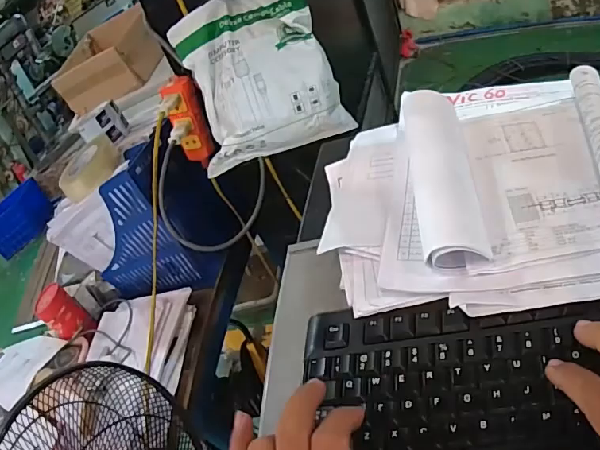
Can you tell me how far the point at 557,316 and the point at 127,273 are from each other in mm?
931

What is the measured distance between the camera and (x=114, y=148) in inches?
36.27

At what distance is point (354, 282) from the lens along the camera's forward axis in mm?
373

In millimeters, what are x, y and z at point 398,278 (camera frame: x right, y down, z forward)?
(72, 39, 348)

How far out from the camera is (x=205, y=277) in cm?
99.6

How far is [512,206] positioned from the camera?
0.355m

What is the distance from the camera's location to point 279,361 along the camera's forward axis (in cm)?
38.4

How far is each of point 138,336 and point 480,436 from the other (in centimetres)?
81.3

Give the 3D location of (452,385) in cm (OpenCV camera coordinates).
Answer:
(9.3, 10.0, 28.3)

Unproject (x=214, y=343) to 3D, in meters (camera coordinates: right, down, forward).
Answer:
(-0.185, 0.233, 0.995)

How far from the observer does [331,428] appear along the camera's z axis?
253mm

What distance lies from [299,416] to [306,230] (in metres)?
0.254

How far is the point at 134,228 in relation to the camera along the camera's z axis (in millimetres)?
923

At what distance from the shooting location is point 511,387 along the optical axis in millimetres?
264

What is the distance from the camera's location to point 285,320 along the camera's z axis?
0.411m
